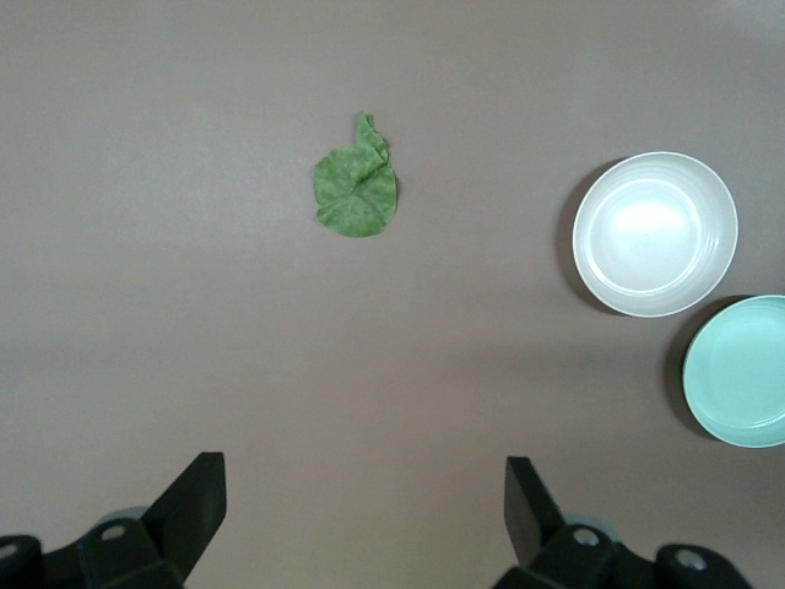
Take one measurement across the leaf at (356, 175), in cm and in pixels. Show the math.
True size ≈ 9.7 cm
Edge pixels: (314, 178), (393, 173)
Size in pixels = √((393 − 314)² + (178 − 173)²) = 79 px
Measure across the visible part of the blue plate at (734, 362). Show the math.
True size ≈ 18.2 cm
Edge pixels: (734, 304), (734, 443)
Size in pixels = 443 − 304 = 139 px
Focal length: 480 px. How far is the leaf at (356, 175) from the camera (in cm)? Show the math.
Depth = focal length × true size ÷ size in pixels = 480 × 9.7 ÷ 79 = 58.9 cm
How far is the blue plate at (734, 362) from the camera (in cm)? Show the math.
Depth = focal length × true size ÷ size in pixels = 480 × 18.2 ÷ 139 = 62.8 cm
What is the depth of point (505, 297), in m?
0.606
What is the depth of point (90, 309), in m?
0.616
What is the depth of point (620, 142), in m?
0.576
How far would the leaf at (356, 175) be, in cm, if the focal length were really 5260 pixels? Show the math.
Depth = focal length × true size ÷ size in pixels = 5260 × 9.7 ÷ 79 = 645.8 cm
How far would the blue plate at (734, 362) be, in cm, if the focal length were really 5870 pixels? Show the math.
Depth = focal length × true size ÷ size in pixels = 5870 × 18.2 ÷ 139 = 768.6 cm
